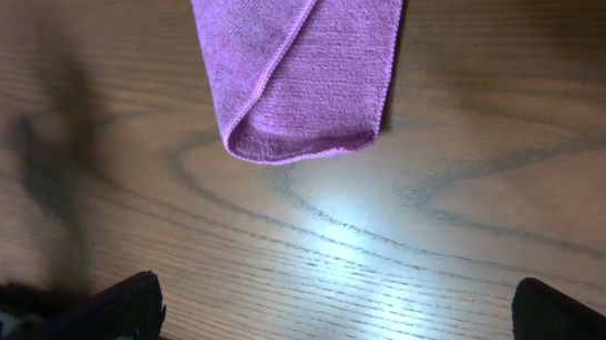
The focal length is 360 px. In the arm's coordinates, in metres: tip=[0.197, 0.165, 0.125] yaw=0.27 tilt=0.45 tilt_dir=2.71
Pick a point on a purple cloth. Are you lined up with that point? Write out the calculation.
Purple cloth: pixel (296, 27)
Going straight down, the gripper lands at: (413, 198)
Error right in the image ≈ -0.071 m
Error up in the image ≈ 0.103 m
Image right, in the arm's axes = (cos(yaw), sin(yaw)) = (cos(0.27), sin(0.27)) = (0.964, 0.267)
Image up, in the arm's axes = (-sin(yaw), cos(yaw)) = (-0.267, 0.964)
Move = error right * image right + error up * image up = -0.071 * (0.964, 0.267) + 0.103 * (-0.267, 0.964) = (-0.096, 0.080) m
New position = tip + move = (0.197, 0.165) + (-0.096, 0.080) = (0.101, 0.245) m
Distance to move = sqrt((-0.096)^2 + 0.080^2) = 0.125 m
Lined up (within 0.02 m)? 0.125 >= 0.02, so no
